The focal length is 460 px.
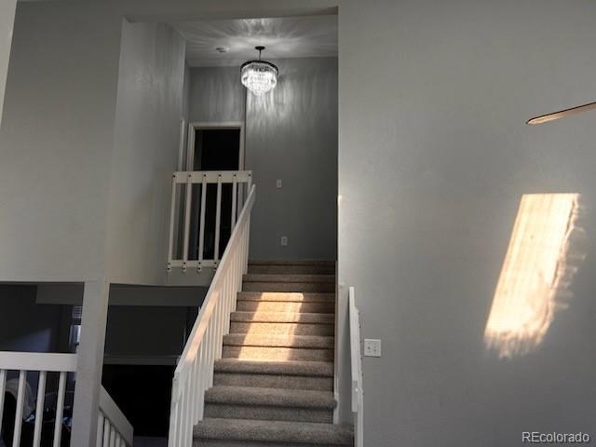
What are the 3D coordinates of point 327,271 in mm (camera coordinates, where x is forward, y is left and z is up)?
(5031, -320, -524)

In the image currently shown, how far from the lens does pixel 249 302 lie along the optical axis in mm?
4406

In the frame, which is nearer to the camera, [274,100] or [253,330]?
[253,330]

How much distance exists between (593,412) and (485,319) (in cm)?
84

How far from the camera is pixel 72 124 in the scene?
11.7 ft

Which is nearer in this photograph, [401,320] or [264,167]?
[401,320]

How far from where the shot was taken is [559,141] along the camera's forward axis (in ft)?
10.5

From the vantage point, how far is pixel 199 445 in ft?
10.0

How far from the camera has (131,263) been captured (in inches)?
153

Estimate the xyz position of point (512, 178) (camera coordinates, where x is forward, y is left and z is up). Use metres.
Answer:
(3.20, -1.49, 0.31)

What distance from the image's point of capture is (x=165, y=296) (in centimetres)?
518

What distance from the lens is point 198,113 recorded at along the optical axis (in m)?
6.87

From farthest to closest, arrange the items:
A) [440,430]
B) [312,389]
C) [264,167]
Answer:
[264,167], [312,389], [440,430]

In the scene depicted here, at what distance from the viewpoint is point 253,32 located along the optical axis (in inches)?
224

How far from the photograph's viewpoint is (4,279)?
339cm

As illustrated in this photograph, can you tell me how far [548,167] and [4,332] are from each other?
22.1 feet

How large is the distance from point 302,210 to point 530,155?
3.64m

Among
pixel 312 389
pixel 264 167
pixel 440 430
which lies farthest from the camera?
pixel 264 167

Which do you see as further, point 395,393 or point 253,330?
point 253,330

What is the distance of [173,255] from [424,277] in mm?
2987

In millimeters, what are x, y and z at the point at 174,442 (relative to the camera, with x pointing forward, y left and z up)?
(2605, 698, -1241)

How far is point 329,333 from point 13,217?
2660mm

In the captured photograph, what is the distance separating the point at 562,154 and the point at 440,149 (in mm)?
833
